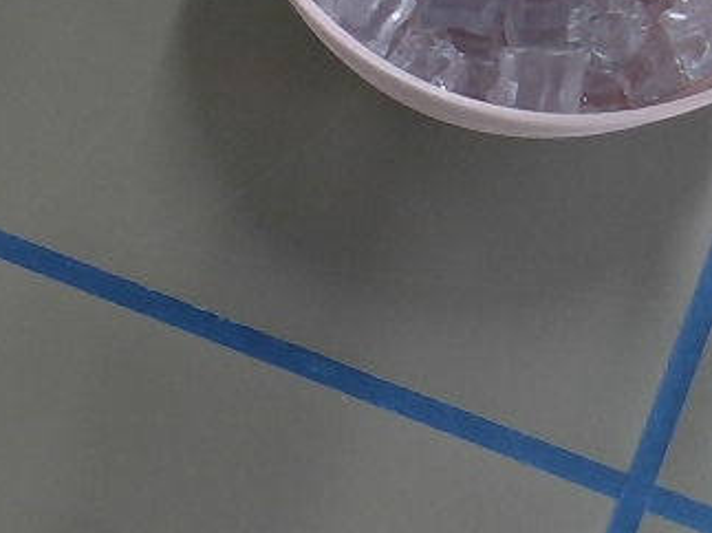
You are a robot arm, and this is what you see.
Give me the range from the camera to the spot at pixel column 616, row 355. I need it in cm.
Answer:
37.1
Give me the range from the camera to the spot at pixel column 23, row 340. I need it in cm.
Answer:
36.5
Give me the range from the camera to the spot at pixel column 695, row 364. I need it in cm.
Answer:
37.1
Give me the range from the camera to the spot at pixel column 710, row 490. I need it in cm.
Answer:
36.5
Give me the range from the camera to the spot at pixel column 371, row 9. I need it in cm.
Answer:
33.9
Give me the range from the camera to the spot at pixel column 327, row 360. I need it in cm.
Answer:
36.7
